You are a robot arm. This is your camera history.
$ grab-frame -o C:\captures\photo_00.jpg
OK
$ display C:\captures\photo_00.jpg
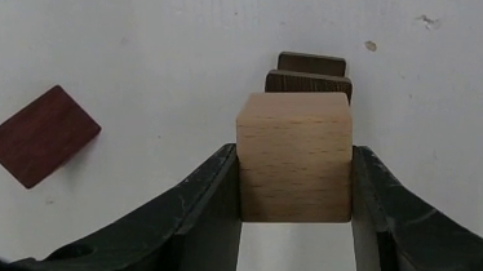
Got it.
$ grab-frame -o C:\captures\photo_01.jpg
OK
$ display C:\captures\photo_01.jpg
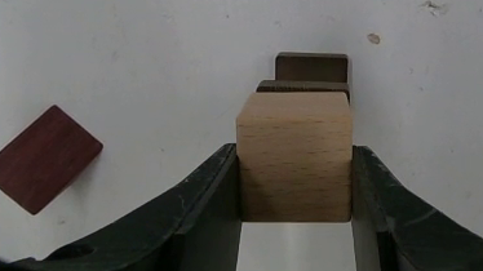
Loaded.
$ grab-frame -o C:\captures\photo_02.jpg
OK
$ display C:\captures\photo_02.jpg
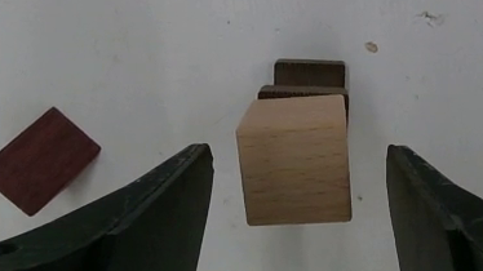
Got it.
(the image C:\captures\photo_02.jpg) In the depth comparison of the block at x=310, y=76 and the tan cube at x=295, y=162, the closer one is the tan cube.
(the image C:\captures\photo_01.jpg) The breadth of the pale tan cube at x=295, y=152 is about 30 mm.
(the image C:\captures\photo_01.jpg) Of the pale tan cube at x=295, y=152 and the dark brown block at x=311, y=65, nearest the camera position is the pale tan cube.
